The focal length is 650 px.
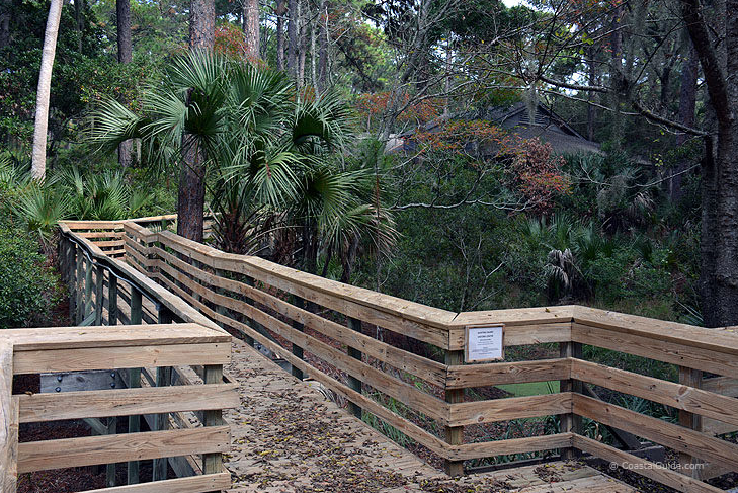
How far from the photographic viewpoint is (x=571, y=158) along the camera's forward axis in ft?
68.8

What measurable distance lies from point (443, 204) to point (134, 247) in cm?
616

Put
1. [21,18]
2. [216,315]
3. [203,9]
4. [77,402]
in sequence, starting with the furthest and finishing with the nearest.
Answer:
[21,18] → [203,9] → [216,315] → [77,402]

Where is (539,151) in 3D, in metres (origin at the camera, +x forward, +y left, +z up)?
(15.96, -4.21, 2.35)

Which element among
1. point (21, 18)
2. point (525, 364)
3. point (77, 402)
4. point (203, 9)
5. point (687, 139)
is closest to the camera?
point (77, 402)

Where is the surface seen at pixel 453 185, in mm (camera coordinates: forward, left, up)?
(13320, -1734, 1254)

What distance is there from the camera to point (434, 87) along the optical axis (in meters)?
16.5

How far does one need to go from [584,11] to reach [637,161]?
52.0ft

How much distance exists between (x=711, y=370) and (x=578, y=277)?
12319 millimetres

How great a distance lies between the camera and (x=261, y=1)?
32.2 m

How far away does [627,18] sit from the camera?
910cm

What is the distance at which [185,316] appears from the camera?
3.71 meters

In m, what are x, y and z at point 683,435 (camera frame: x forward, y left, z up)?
(3.55, -1.73, -1.04)

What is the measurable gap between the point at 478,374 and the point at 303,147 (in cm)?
664

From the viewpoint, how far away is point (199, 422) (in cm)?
487

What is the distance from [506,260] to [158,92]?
7322mm

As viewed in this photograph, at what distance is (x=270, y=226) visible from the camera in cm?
999

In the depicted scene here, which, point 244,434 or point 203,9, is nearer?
point 244,434

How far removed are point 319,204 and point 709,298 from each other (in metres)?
5.45

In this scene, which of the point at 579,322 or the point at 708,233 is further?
the point at 708,233

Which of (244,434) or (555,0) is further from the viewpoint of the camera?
(555,0)

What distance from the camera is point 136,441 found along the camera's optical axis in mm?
3243

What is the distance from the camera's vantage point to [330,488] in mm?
3918
